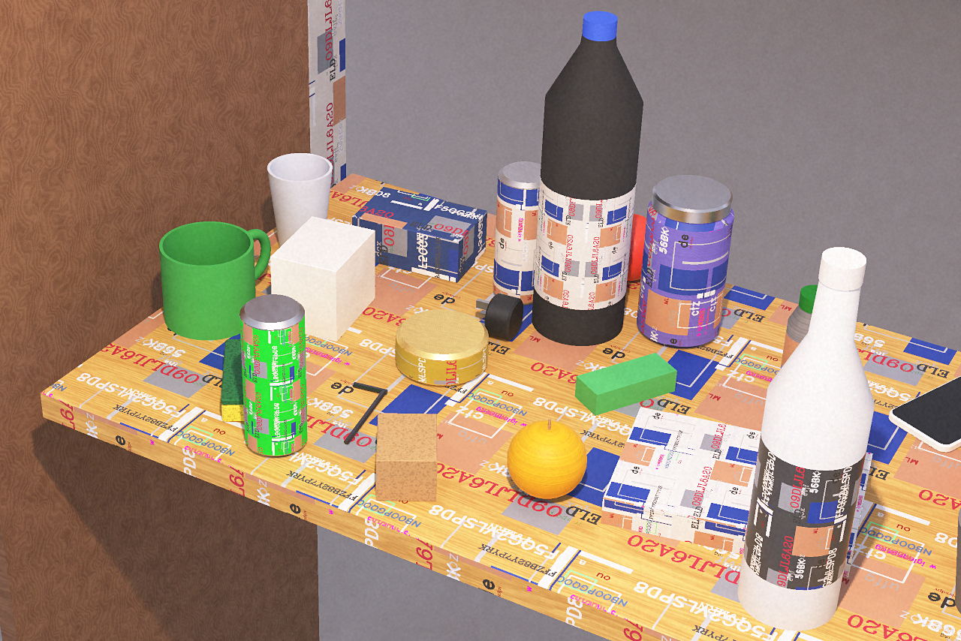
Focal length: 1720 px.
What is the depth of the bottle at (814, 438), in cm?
120.1
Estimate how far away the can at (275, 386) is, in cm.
148.6
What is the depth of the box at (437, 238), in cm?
174.5
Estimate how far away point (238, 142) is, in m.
1.808
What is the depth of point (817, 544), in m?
1.252
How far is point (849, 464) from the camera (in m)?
1.221
